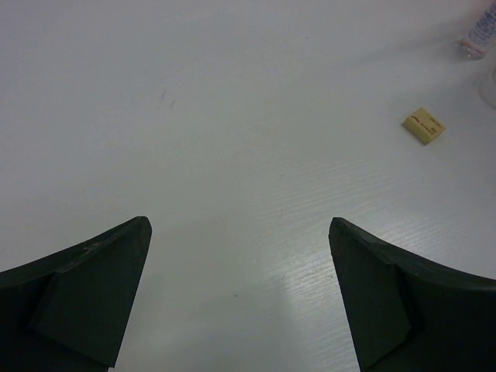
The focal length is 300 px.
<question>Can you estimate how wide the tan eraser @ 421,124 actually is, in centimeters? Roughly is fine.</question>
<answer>about 3 cm</answer>
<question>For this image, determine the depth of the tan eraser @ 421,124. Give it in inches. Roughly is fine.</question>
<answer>about 12 in</answer>
